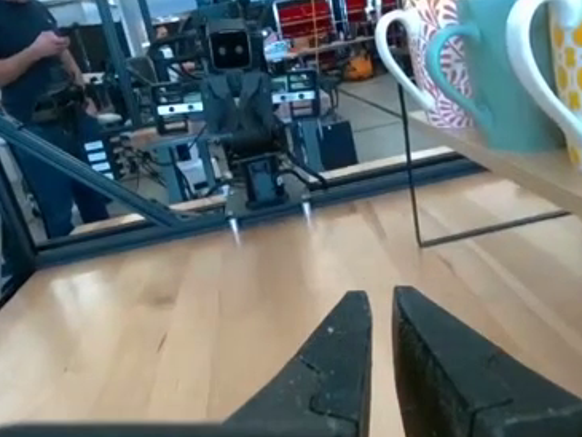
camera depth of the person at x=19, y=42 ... 232.2 cm
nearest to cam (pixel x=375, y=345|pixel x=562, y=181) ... Pixel x=562, y=181
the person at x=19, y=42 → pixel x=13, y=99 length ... 26.9 cm
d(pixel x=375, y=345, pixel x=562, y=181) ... 21.0 cm
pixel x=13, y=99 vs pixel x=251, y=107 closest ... Pixel x=251, y=107
